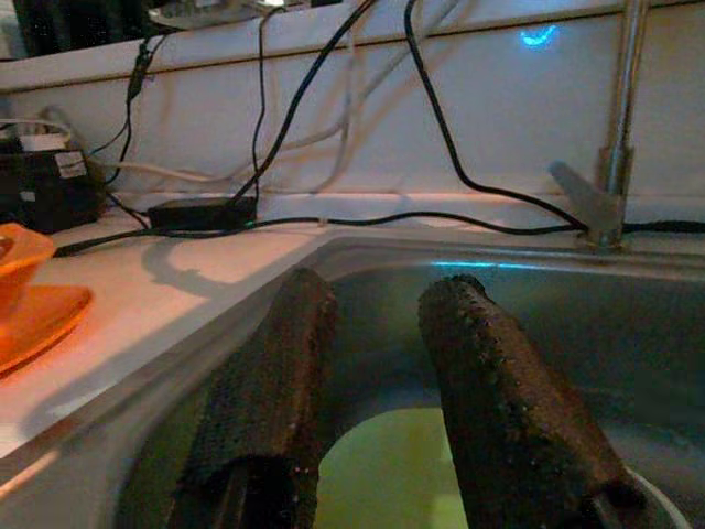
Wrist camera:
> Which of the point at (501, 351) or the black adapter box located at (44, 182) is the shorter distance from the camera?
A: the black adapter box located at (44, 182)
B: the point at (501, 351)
B: the point at (501, 351)
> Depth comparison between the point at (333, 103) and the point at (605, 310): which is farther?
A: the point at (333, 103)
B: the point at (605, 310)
A: the point at (333, 103)
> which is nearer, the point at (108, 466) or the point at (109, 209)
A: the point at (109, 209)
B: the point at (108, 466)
B: the point at (108, 466)
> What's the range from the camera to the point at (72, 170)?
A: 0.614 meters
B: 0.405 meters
A: 0.614 meters
